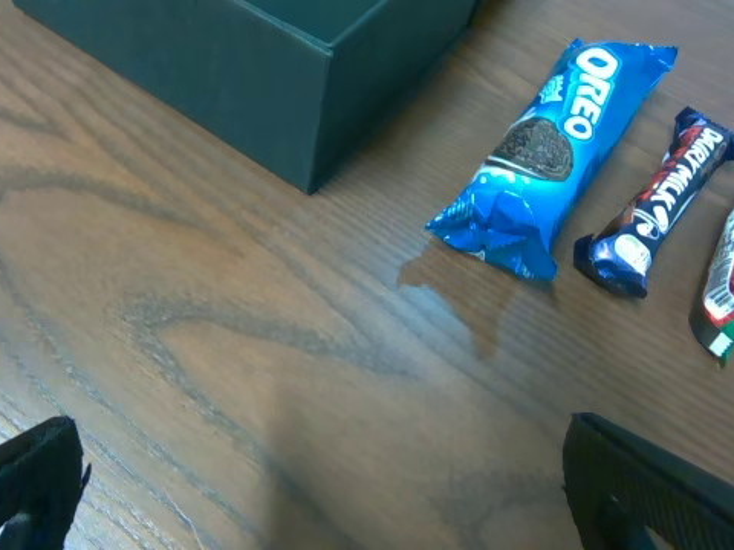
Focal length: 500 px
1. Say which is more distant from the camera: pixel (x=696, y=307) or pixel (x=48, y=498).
Pixel (x=696, y=307)
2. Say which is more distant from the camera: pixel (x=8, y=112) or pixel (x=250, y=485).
Pixel (x=8, y=112)
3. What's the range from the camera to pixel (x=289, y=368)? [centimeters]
19.2 cm
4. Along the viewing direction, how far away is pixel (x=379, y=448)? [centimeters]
18.4 cm
